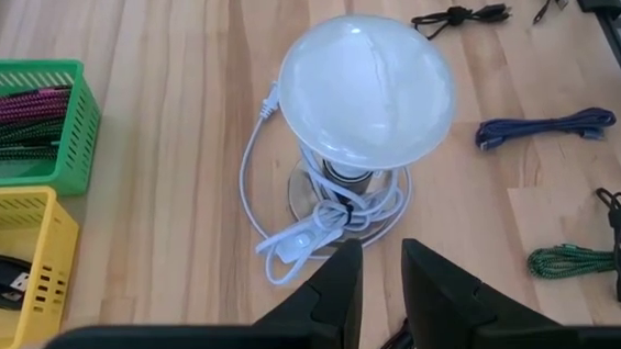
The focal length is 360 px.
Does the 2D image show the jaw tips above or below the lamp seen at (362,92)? In the 2D image, the jaw tips are below the lamp seen at (362,92).
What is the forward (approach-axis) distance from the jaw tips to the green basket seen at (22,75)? That'd be 8.6 inches.
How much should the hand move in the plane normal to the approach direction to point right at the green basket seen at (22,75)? Just 11.4 inches to the left and 1.9 inches up.
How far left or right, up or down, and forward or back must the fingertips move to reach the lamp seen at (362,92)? 0.2 inches to the left, 1.7 inches up and 3.4 inches forward in the gripper frame.
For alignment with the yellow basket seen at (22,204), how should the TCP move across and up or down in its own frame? The sideways and vertical offset from the gripper's axis to the yellow basket seen at (22,204) is 10.2 inches to the left and 1.6 inches down.
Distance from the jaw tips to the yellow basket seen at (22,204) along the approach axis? Around 5.9 inches forward.
